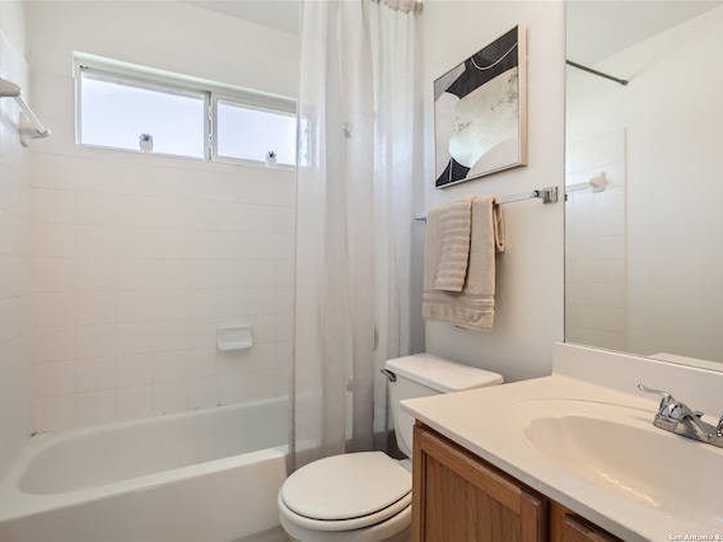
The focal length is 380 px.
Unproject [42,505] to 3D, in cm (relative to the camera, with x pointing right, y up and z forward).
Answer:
(-99, -73, 123)

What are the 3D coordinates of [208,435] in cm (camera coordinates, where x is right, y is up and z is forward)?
(-82, -88, 207)

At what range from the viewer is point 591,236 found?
1.09 metres

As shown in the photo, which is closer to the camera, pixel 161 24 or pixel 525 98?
pixel 525 98

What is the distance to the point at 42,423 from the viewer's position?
1828mm

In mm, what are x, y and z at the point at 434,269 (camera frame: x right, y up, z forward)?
(290, 8, 1470)

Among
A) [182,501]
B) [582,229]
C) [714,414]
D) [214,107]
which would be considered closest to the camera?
[714,414]

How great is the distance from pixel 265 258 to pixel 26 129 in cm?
115

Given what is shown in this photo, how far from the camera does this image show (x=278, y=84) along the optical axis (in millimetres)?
2245

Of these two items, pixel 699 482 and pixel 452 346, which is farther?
pixel 452 346

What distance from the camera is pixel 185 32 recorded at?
202cm

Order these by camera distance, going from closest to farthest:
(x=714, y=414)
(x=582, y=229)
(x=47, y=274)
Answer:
1. (x=714, y=414)
2. (x=582, y=229)
3. (x=47, y=274)

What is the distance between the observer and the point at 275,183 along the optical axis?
2281 millimetres

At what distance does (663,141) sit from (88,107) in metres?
2.43

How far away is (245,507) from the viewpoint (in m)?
1.43

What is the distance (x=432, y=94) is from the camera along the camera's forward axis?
67.3 inches

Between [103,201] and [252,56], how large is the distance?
1.12 m

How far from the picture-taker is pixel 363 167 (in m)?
1.58

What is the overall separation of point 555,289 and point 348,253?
792 millimetres

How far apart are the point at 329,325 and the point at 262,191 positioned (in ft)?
3.60

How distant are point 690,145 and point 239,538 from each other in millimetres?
1871

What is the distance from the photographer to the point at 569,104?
112cm
